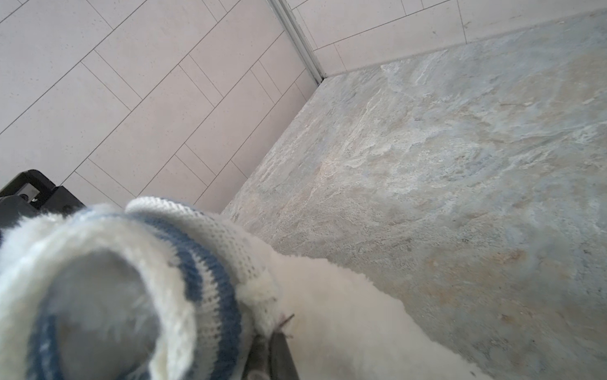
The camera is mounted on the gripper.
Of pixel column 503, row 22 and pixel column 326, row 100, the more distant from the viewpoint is pixel column 326, row 100.
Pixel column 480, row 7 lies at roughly 21.8 inches from the camera.
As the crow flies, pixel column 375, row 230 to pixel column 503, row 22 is 17.2 inches.
